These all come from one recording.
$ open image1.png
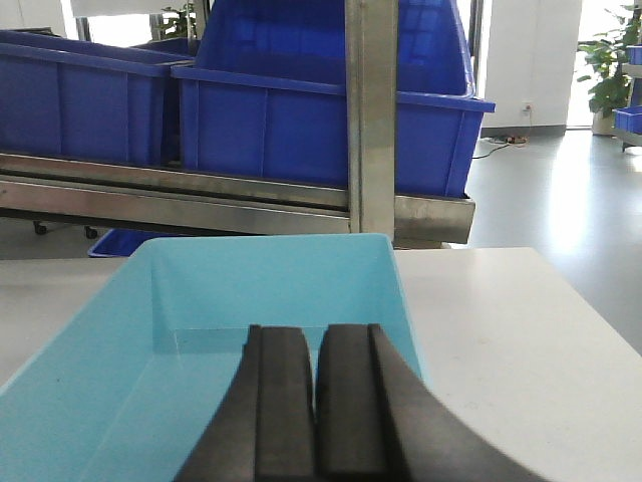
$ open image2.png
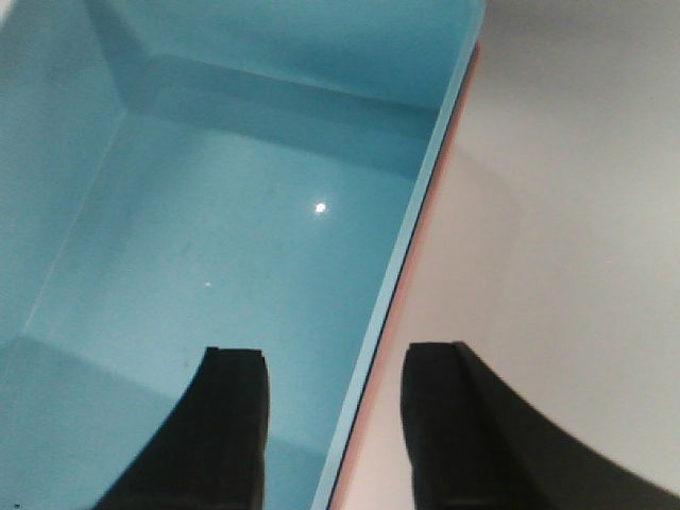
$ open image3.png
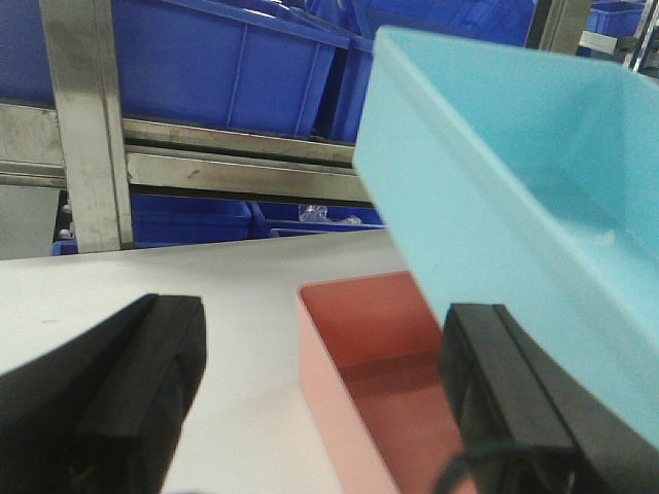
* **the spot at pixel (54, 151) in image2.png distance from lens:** 32.4 cm
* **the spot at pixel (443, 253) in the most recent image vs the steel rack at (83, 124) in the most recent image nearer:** The spot at pixel (443, 253) in the most recent image
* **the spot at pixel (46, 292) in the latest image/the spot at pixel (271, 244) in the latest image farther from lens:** The spot at pixel (271, 244) in the latest image
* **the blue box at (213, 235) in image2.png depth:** 33.3 cm
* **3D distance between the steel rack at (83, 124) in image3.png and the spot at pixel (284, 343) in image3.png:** 30.1 cm
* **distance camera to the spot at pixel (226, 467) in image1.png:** 7.0 cm
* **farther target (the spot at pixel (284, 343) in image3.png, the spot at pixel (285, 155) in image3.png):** The spot at pixel (285, 155) in image3.png
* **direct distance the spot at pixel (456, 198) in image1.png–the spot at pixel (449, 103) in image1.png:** 14.5 cm
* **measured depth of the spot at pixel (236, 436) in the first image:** 7.8 cm
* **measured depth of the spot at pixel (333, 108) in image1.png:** 70.6 cm
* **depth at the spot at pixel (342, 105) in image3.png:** 75.3 cm
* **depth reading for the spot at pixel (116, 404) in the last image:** 7.7 cm
